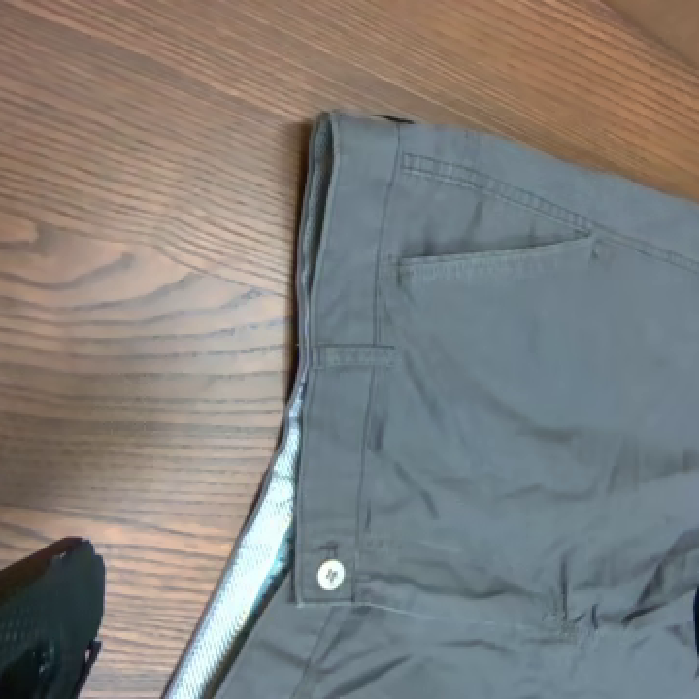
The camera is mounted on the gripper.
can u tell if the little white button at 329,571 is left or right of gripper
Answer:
left
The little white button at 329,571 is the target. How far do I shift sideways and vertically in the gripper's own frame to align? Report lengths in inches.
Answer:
left by 1.6, down by 6.9
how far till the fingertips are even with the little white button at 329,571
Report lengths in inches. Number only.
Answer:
6.8
